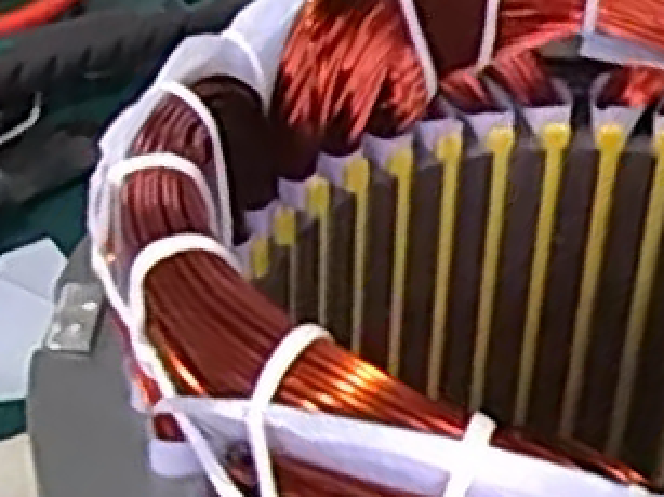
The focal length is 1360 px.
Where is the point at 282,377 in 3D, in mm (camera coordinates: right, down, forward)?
(-5, 12, 130)

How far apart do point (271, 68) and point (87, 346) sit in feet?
0.16

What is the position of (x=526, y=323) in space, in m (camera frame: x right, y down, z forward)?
(0.035, 0.013, 0.250)

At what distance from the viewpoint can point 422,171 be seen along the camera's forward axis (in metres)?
0.23

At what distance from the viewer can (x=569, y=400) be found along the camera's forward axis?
0.26m

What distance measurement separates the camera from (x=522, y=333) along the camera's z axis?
25.1 centimetres

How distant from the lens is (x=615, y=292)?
245 millimetres

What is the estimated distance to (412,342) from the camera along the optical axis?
245mm

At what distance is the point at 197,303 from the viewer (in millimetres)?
146

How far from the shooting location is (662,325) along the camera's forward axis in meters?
0.25

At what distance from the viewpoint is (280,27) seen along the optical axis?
0.20 metres

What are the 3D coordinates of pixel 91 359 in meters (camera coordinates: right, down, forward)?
(-0.033, 0.015, 0.183)

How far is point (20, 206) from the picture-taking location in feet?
1.44
